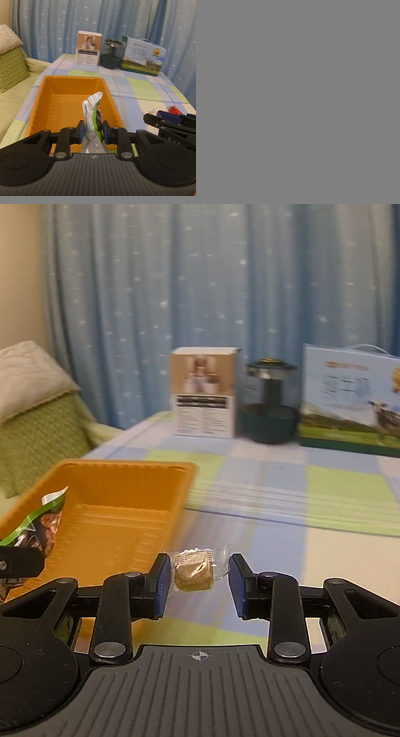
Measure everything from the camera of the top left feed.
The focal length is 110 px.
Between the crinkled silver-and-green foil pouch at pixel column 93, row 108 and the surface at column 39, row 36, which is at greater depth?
The surface at column 39, row 36 is farther.
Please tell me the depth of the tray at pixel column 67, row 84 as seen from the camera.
Around 37.7 centimetres.
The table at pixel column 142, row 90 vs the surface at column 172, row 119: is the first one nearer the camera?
No
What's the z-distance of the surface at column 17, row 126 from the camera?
Depth: 25.0 centimetres.
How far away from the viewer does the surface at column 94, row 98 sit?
15.7 centimetres from the camera.
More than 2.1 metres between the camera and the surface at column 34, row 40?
No
